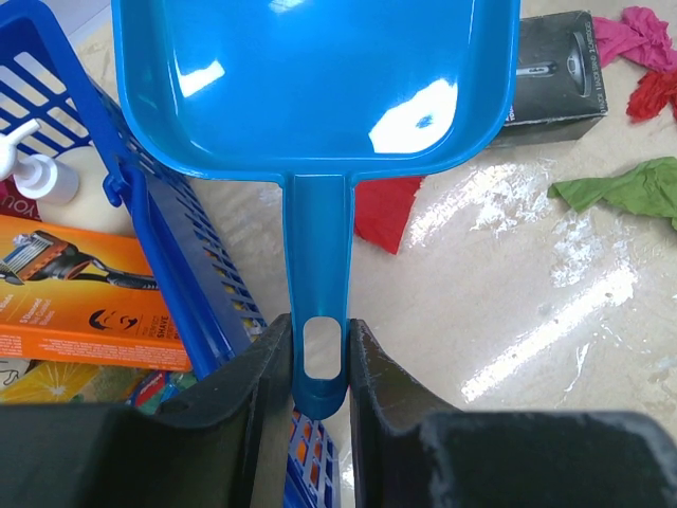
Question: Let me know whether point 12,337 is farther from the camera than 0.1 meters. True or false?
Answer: true

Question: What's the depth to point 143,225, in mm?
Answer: The camera is 200 millimeters from point 143,225.

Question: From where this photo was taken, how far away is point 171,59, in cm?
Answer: It's about 13.3 centimeters away.

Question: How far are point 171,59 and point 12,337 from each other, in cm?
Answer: Somewhere around 18.6 centimeters.

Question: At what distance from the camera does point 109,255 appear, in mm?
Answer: Somewhere near 288 millimeters.

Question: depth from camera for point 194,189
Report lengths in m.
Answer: About 0.423 meters.

